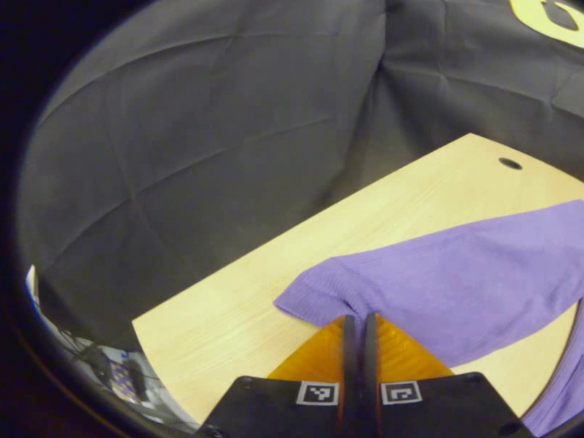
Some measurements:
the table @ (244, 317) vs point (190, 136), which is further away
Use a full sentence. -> Checking the table @ (244, 317) against point (190, 136), the farther from the camera turns out to be point (190, 136).
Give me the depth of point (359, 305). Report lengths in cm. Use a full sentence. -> In this image, the depth of point (359, 305) is roughly 14.2 cm.
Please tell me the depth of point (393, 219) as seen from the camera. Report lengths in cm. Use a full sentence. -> Point (393, 219) is at a depth of 22.0 cm.
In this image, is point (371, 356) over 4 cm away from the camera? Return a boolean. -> True
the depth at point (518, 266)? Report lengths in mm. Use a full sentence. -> Measured from the camera, point (518, 266) is 128 mm away.
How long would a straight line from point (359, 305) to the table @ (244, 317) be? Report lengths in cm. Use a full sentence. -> The distance from point (359, 305) to the table @ (244, 317) is 8.5 cm.
